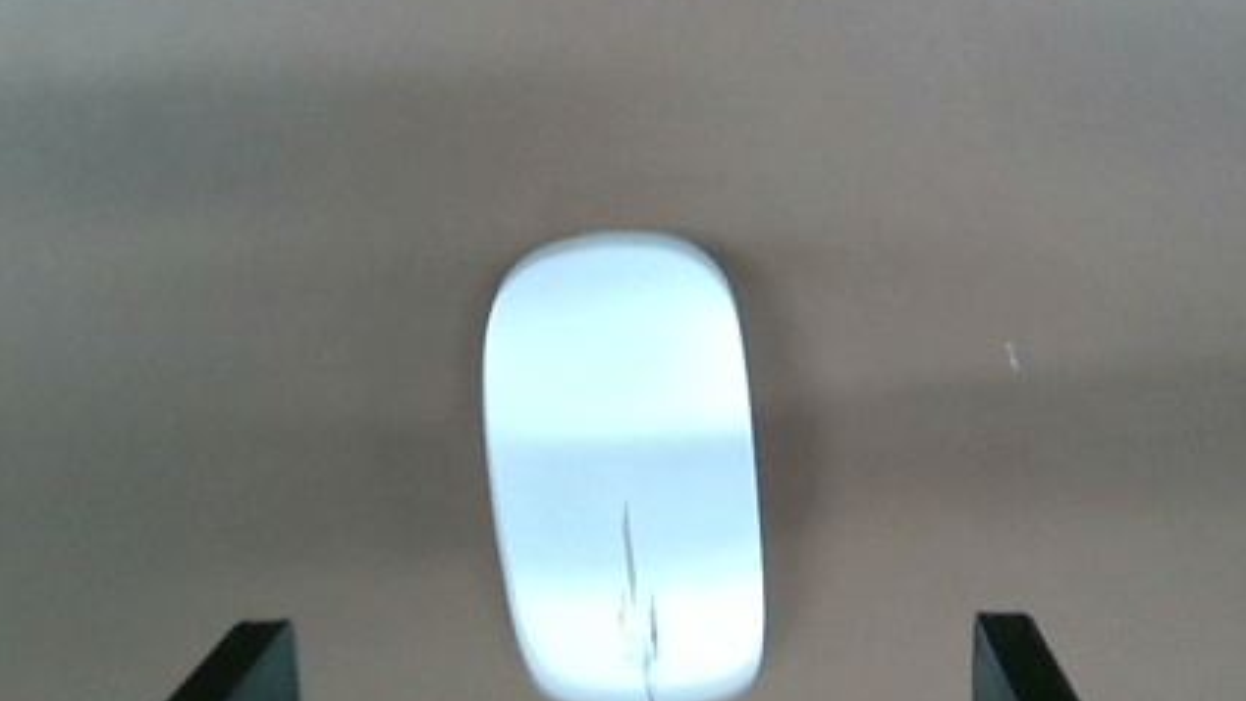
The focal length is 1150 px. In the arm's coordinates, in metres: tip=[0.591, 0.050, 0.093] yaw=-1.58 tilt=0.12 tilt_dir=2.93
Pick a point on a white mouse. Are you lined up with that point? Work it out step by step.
White mouse: pixel (617, 384)
Spot straight below the gripper: (677, 398)
Gap right in the picture ~ -0.013 m
Gap up in the picture ~ 0.003 m
Picture right, in the arm's axes = (cos(yaw), sin(yaw)) = (cos(-1.58), sin(-1.58)) = (-0.009, -1.000)
Picture up, in the arm's axes = (-sin(yaw), cos(yaw)) = (1.000, -0.009)
Move = gap right * picture right + gap up * picture up = -0.013 * (-0.009, -1.000) + 0.003 * (1.000, -0.009) = (0.003, 0.013) m
Target = tip + move = (0.591, 0.050) + (0.003, 0.013) = (0.594, 0.063) m
Length of the move = sqrt(0.003**2 + 0.013**2) = 0.013 m
Lined up (within 0.02 m)? 0.013 < 0.02, so yes
